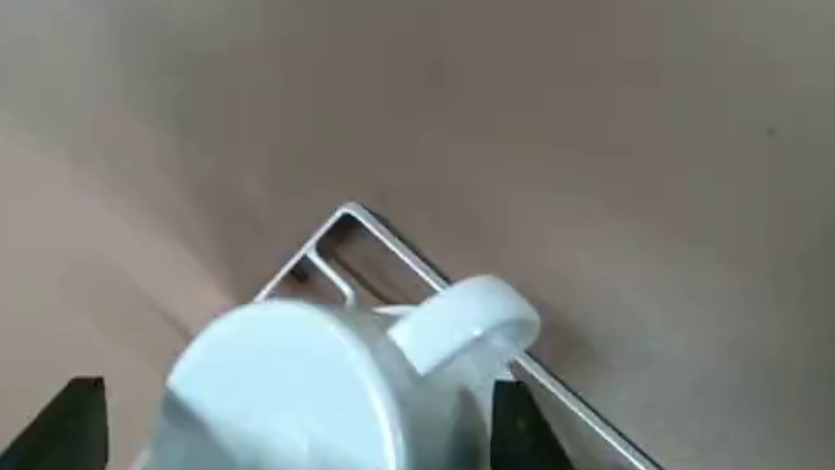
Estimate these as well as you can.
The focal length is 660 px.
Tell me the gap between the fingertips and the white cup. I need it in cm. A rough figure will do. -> 3 centimetres
